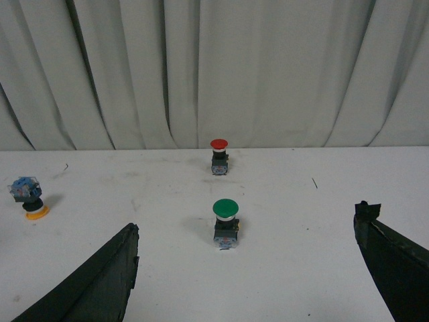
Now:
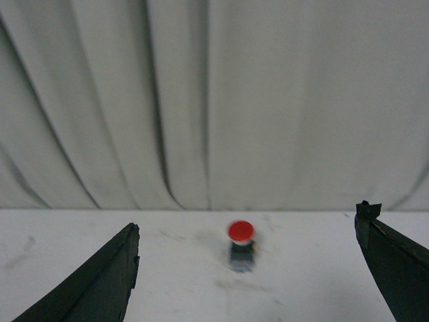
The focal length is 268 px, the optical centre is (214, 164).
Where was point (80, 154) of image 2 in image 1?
[108, 101]
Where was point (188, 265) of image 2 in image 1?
[183, 175]
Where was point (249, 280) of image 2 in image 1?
[225, 180]
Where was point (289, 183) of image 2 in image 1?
[252, 123]
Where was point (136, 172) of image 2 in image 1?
[146, 114]
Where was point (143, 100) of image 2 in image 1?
[156, 59]
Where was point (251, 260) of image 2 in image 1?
[225, 166]
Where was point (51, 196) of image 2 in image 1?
[80, 139]
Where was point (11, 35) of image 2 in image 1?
[74, 15]
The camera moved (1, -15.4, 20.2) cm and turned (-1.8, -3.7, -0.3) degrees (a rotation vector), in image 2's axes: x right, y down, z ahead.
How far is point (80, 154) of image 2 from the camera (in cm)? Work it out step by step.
In image 1: (108, 101)
Lens distortion: small
Corrected for the turn = (108, 101) rotated by (1.8, 3.7, 0.3) degrees = (127, 93)
Shift in y = 93 - 154 = -61 px
Pixels from centre = 93 - 164 = -71 px
Depth = (focal length * move down - pixels from centre * move ahead) / shift = (268 * (-15.4) - (-71) * 20.2) / (-61) = (-4127.2 - (-1434.2)) / (-61) = -2693 / (-61) = 44.1 cm
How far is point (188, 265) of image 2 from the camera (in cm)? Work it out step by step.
In image 1: (183, 175)
Lens distortion: small
Corrected for the turn = (183, 175) rotated by (1.8, 3.7, 0.3) degrees = (200, 166)
Shift in y = 166 - 265 = -99 px
Pixels from centre = 166 - 164 = 2 px
Depth = (focal length * move down - pixels from centre * move ahead) / shift = (268 * (-15.4) - 2 * 20.2) / (-99) = (-4127.2 - 40.4) / (-99) = -4167.6 / (-99) = 42.1 cm
